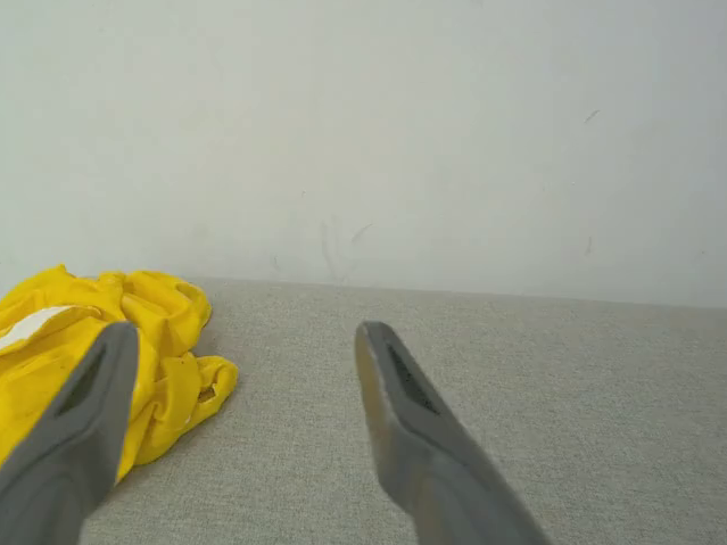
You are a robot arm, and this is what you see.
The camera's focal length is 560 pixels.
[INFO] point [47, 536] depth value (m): 0.061
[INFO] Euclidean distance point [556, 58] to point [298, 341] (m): 0.337
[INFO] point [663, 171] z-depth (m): 0.558
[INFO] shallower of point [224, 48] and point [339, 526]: point [339, 526]
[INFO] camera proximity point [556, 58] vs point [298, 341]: point [298, 341]
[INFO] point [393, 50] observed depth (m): 0.511
